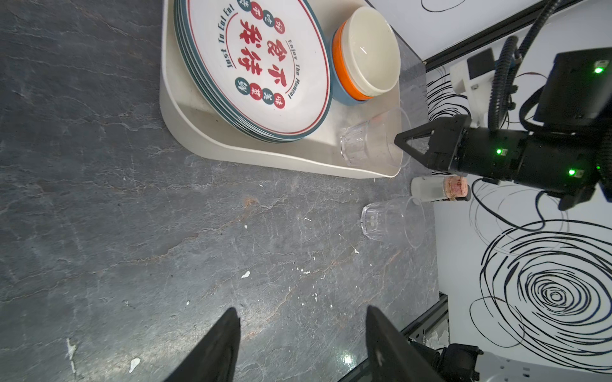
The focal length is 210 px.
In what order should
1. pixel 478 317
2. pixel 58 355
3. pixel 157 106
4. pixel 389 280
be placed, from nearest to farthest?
pixel 58 355, pixel 157 106, pixel 389 280, pixel 478 317

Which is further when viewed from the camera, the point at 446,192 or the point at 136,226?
the point at 446,192

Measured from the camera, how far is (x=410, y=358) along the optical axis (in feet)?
0.210

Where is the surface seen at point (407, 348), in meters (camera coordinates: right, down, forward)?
(0.033, 0.046, 0.068)

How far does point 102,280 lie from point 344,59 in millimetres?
359

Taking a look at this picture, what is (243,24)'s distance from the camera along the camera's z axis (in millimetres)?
247

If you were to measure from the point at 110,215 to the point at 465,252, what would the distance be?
2.700 ft

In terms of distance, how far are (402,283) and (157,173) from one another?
0.529m

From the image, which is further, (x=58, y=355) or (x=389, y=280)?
(x=389, y=280)

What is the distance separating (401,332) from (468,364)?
13.0 centimetres

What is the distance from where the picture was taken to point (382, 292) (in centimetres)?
44.8

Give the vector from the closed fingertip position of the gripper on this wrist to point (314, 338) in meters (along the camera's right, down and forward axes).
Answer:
(0.017, 0.152, 0.229)

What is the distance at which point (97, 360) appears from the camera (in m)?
0.173

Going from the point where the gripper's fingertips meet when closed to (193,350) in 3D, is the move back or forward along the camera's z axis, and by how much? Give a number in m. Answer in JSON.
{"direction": "back", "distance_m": 0.026}

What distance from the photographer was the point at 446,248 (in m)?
0.686

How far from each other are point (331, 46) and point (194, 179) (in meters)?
0.265

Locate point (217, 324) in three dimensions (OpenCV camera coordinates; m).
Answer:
(-0.032, 0.046, 0.080)

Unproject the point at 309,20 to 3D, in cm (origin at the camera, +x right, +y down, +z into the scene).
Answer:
(0.8, -22.9, 29.9)

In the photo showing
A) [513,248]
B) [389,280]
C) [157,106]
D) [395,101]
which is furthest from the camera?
[513,248]

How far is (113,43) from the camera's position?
193 millimetres

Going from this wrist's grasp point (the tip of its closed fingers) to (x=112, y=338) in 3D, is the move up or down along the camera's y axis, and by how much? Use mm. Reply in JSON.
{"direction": "down", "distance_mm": 62}

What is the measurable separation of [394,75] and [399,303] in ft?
1.463

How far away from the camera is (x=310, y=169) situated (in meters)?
0.291

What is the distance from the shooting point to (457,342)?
67.0cm

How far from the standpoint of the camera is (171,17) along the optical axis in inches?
7.96

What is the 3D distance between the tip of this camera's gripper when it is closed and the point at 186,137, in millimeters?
168
